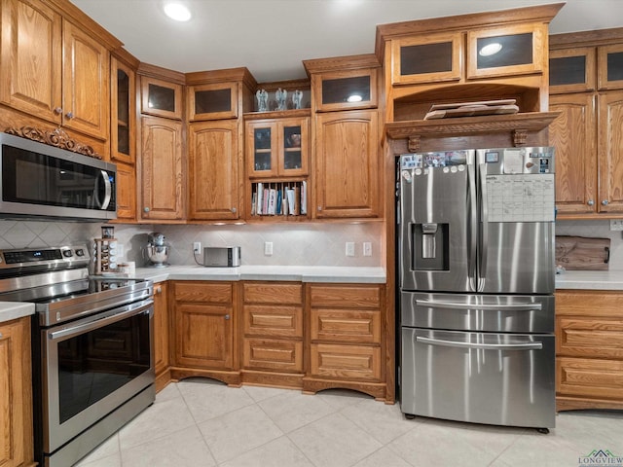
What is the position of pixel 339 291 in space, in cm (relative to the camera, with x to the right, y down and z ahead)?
(21, 43, 228)

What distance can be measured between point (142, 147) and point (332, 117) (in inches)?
63.7

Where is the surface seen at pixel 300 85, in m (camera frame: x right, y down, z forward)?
(-0.11, -1.40, 2.90)

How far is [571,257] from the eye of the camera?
2.53m

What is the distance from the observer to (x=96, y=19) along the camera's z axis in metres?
2.07

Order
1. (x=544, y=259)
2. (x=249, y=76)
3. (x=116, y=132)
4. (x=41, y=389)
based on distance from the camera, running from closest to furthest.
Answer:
1. (x=41, y=389)
2. (x=544, y=259)
3. (x=116, y=132)
4. (x=249, y=76)

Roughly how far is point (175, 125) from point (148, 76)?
0.44 m

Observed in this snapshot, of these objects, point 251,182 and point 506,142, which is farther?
point 251,182

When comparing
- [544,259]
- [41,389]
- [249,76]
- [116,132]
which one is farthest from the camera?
[249,76]

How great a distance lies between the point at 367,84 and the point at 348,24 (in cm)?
51

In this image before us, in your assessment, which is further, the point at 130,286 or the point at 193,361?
the point at 193,361

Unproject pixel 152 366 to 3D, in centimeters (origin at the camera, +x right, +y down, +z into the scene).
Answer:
(-114, 95, 221)

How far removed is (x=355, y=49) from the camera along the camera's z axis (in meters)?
2.42

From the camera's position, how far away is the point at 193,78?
9.04ft

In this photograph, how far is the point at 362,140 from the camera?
252cm

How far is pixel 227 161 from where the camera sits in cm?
274

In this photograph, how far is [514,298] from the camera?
1.91 metres

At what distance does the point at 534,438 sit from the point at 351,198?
1936mm

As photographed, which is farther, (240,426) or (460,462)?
(240,426)

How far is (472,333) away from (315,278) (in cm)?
108

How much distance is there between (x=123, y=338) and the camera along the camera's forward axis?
1.95m

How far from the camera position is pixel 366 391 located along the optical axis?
2256 millimetres

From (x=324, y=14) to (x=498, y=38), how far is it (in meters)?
1.18
